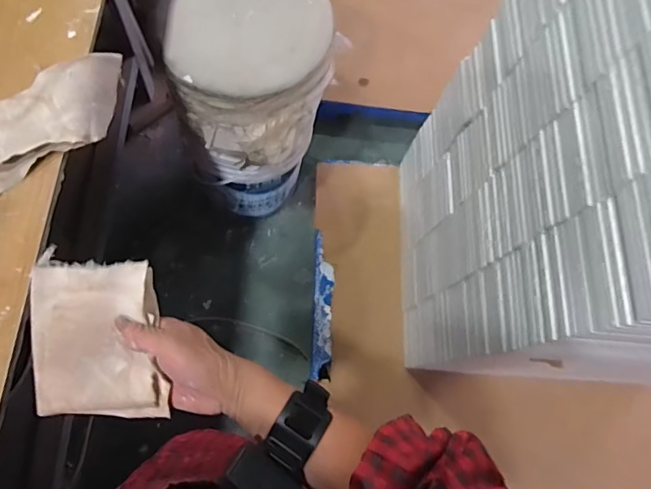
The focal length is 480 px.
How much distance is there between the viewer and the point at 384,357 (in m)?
1.09

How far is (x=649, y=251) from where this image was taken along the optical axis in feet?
1.53

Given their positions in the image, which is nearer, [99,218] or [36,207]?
[36,207]

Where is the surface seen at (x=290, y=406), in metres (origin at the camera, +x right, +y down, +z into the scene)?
(-0.028, 0.124, 0.368)

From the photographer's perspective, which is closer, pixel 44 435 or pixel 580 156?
pixel 580 156

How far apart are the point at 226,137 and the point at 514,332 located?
1.885 ft

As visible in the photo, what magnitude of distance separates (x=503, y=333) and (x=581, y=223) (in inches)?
7.92

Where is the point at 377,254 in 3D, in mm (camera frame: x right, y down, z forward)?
(116, 23, 1148)

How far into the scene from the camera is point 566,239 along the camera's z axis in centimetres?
57.7

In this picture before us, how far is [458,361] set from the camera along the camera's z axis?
847 mm

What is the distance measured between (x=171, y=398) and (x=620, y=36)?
0.56 m

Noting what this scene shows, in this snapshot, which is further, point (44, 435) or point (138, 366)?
point (44, 435)

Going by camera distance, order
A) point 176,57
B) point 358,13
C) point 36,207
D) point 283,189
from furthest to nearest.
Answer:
point 358,13 > point 283,189 > point 176,57 > point 36,207

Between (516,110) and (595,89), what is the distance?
155 mm

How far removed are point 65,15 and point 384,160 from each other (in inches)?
39.07

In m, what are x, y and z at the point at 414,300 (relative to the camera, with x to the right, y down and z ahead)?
(0.187, 0.121, 1.075)

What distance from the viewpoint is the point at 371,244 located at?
1.16 meters

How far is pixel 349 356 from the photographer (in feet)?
3.59

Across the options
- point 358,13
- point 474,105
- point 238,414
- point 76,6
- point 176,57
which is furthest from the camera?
point 358,13

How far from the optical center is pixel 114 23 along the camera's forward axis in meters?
1.01

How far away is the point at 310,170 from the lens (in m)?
1.35

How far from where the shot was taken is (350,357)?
43.11 inches

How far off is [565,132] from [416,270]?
0.52 metres
